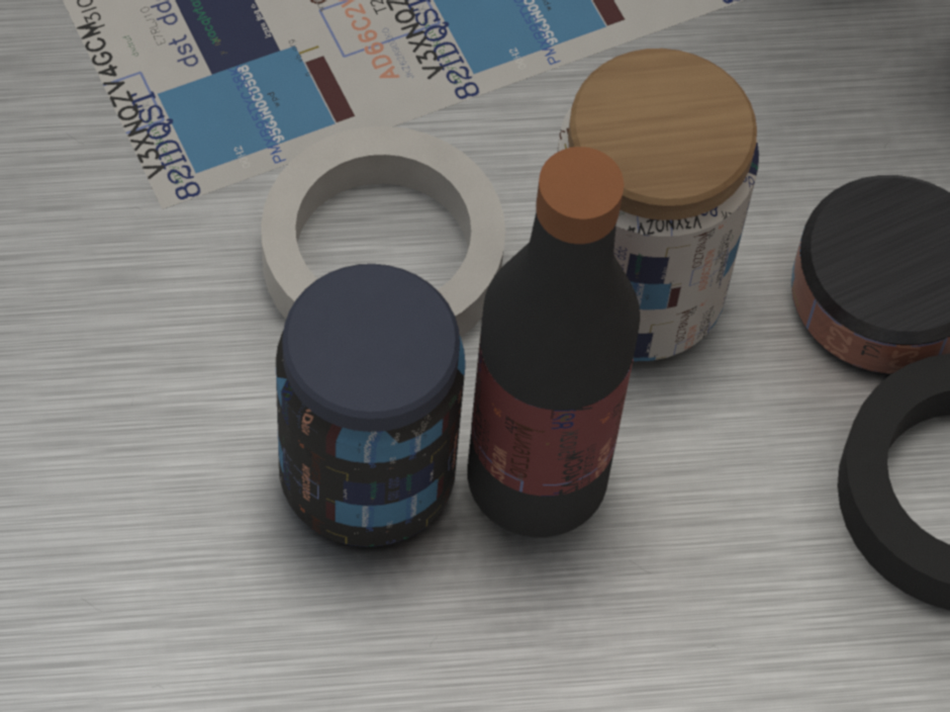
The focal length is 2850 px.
**Question:** What's the z-distance of pixel (356,267) from the camera?
[a] 111.1 centimeters
[b] 232.7 centimeters
**Answer:** a

**Question:** How far away does the bottle seen at (555,356) sit from the point where this was shot?
[a] 65.0 centimeters
[b] 105.9 centimeters
**Answer:** b

**Question:** How far away from the viewer does pixel (718,141) sit?
[a] 113.1 centimeters
[b] 185.6 centimeters
[c] 69.0 centimeters
[d] 304.5 centimeters
**Answer:** a

